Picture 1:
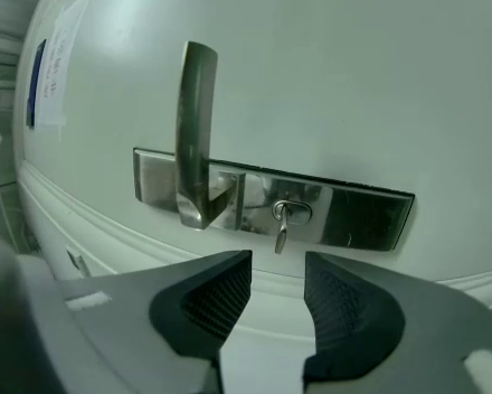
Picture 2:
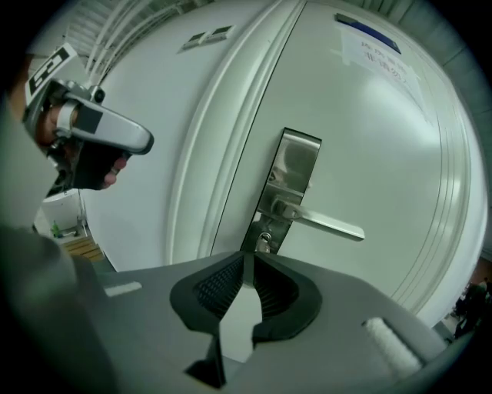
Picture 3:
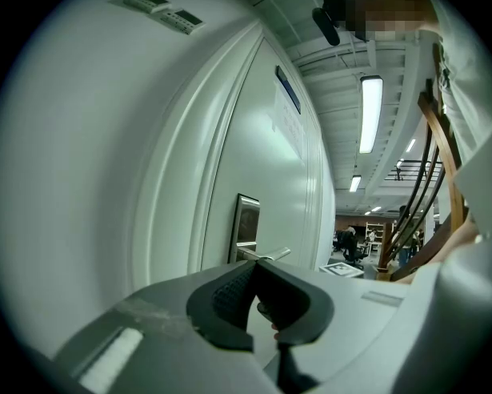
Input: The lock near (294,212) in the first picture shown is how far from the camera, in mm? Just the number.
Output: 156
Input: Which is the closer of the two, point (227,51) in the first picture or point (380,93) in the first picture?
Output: point (380,93) in the first picture
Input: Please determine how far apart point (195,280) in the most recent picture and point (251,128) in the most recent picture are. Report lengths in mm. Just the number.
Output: 309
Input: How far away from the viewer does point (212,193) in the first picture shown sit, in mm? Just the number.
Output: 156
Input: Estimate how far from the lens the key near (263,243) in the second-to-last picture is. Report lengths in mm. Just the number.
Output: 202
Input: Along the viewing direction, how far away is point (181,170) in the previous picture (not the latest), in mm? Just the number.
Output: 207
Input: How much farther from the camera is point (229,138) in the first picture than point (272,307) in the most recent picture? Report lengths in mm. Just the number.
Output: 83
